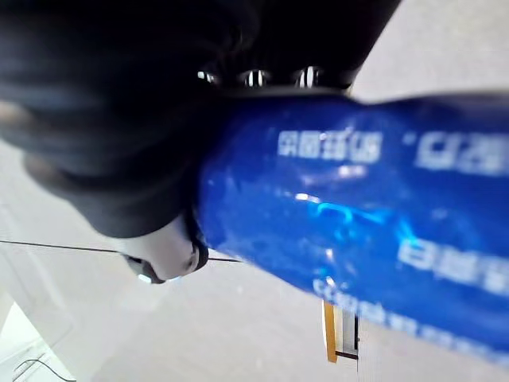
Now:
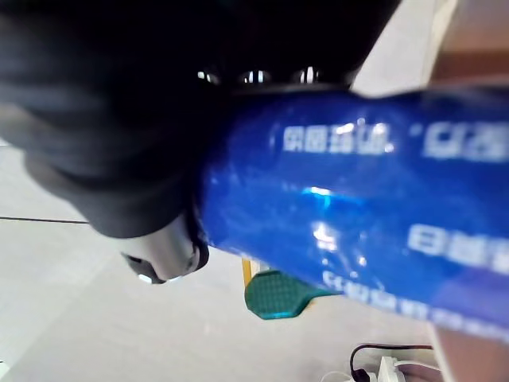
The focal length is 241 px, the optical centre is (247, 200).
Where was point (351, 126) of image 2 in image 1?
moved
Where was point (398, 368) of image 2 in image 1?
out of view
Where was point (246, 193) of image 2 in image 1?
moved
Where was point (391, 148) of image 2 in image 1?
moved
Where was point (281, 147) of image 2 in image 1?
moved
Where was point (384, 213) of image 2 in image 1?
moved
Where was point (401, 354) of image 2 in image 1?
out of view
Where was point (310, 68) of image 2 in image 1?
on the gripper
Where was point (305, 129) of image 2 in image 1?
moved
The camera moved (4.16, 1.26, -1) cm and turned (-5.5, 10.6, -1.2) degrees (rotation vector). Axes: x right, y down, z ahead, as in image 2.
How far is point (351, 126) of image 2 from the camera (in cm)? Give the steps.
Same point in image 1: it moved, so can't triangulate
Depth ≈ 5.3 cm
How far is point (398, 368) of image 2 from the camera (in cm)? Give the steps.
Same point in image 1: out of view, so can't triangulate
Depth ≈ 56.8 cm
